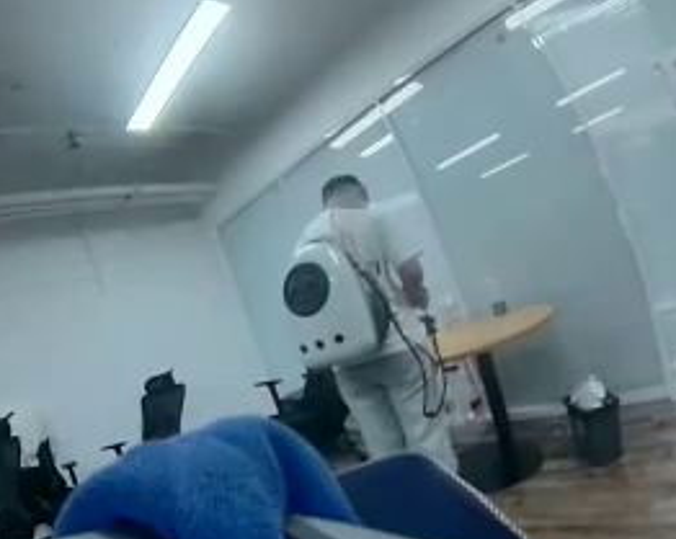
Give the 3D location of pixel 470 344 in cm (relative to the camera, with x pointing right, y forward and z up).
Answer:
(59.8, 172.3, -32.0)

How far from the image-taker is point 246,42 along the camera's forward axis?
3387 millimetres

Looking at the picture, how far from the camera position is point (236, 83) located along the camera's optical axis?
12.096 ft

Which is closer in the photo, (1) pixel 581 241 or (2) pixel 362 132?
(1) pixel 581 241

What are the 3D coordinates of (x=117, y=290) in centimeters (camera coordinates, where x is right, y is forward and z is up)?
(-210.2, 332.5, -15.7)

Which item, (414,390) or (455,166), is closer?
(414,390)

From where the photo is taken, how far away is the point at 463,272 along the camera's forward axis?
2649 millimetres

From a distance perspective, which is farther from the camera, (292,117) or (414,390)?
(292,117)

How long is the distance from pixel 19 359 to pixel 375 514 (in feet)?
10.73

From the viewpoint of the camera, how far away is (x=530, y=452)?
1954mm

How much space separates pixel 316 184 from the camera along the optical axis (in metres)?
3.31

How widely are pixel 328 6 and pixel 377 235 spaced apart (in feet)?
8.26

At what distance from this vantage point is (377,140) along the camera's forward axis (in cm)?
290.9

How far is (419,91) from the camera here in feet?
8.72

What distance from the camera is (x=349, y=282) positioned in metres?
1.26

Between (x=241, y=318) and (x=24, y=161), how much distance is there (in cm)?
279.9

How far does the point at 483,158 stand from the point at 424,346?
1568 mm

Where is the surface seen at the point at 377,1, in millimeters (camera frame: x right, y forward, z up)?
(367, 2711, 1987)

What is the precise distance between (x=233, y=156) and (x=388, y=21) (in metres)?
1.98

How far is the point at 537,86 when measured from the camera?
86.85 inches

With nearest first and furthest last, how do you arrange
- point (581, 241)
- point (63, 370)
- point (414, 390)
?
point (414, 390) → point (581, 241) → point (63, 370)

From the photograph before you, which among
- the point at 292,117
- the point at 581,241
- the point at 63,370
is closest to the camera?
the point at 581,241

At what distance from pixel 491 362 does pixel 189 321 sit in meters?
2.91
